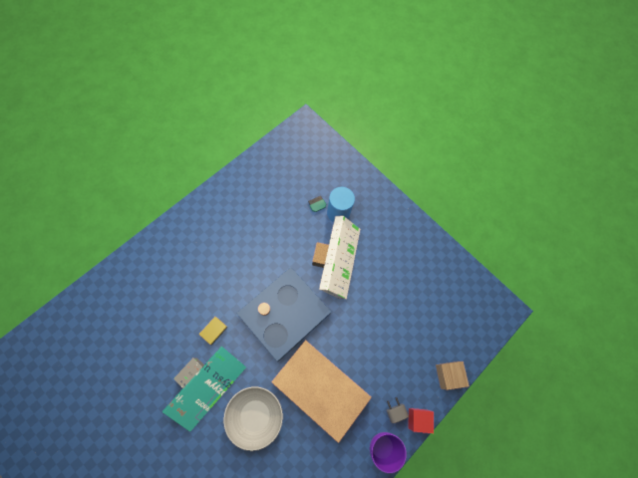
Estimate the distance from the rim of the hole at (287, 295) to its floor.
6mm.
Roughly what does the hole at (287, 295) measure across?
45mm.
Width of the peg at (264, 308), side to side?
24mm.
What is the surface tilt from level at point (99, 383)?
0°.
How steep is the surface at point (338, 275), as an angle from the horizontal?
50°.
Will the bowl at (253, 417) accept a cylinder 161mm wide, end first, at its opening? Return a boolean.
False
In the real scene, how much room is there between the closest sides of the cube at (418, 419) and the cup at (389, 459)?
34mm.
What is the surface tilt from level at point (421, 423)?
0°.
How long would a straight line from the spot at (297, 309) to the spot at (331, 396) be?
188mm.
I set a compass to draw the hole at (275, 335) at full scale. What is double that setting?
50mm.
